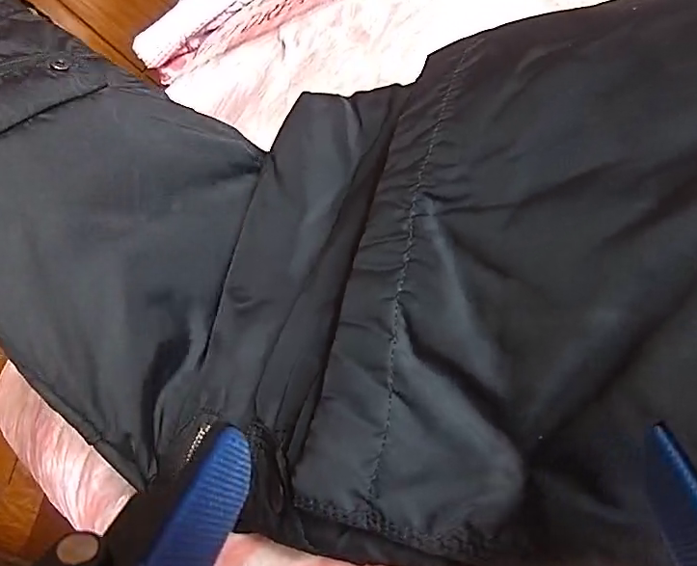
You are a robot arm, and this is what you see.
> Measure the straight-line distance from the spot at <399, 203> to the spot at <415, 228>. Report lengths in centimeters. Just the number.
1.5
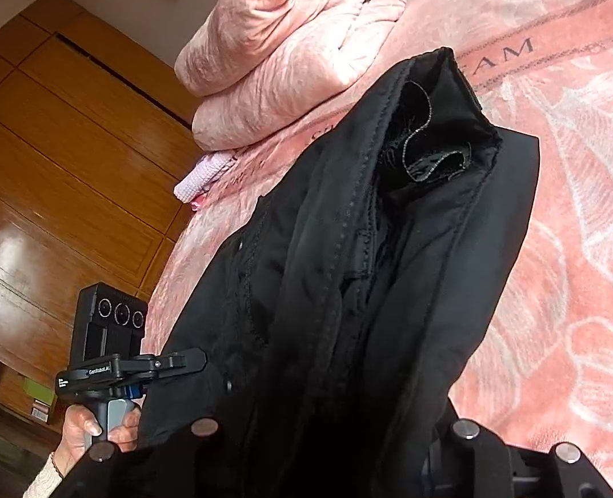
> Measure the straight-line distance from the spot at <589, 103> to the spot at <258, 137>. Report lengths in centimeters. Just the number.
79.6
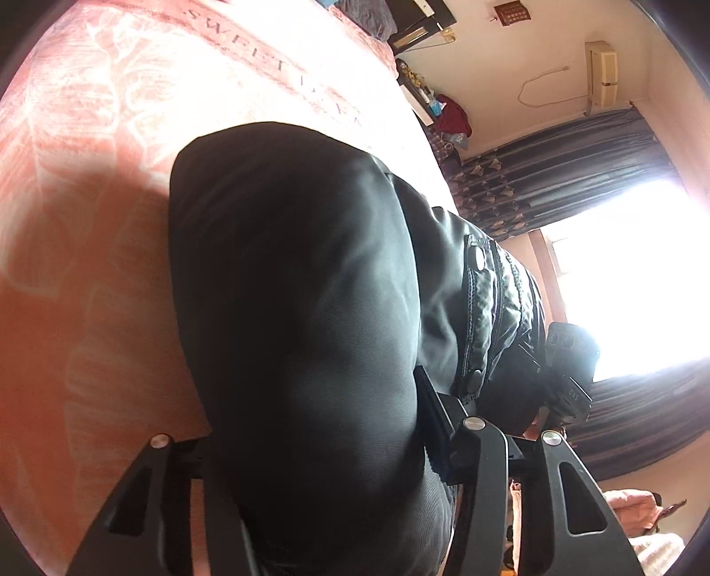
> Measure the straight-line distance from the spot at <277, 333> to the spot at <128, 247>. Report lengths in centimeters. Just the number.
10.8
